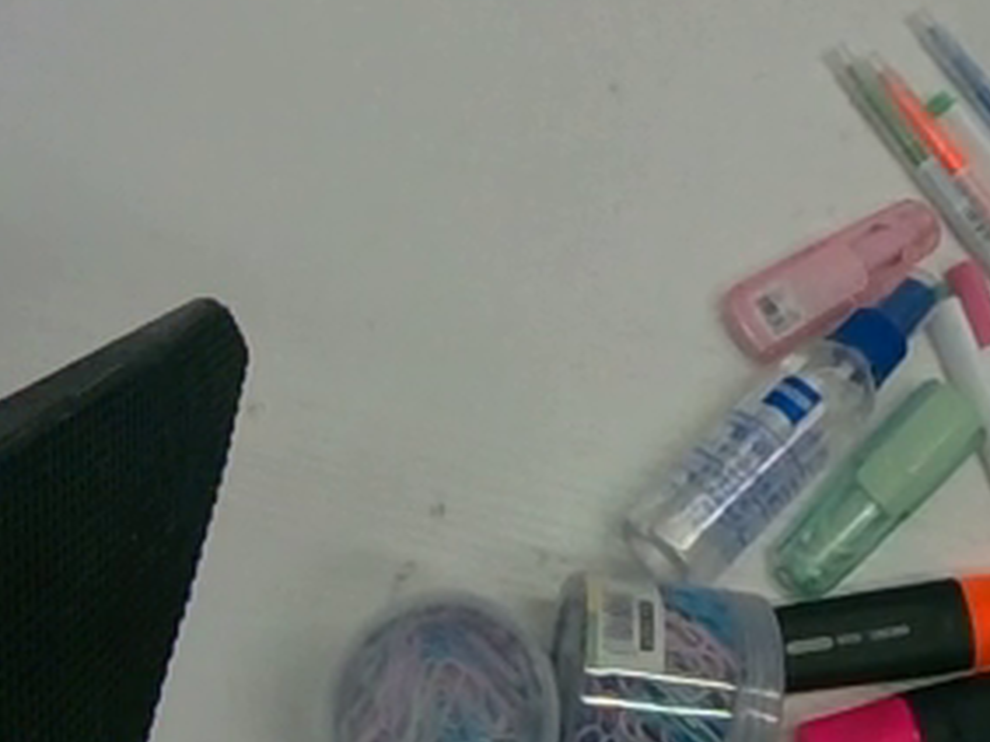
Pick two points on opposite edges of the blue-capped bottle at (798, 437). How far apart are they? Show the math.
True span ≈ 3.4 cm
Edge pixels: (752, 390), (826, 465)
Apparent span = √((826 − 752)² + (465 − 390)²) = 105 px
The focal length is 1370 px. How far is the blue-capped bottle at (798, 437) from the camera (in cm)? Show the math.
Depth = focal length × true span / apparent span = 1370 × 3.4 / 105 = 44.4 cm
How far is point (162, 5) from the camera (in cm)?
43.9
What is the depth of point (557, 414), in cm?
41.9
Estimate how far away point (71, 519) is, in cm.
11.3
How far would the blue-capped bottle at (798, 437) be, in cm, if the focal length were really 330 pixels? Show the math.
Depth = focal length × true span / apparent span = 330 × 3.4 / 105 = 10.7 cm
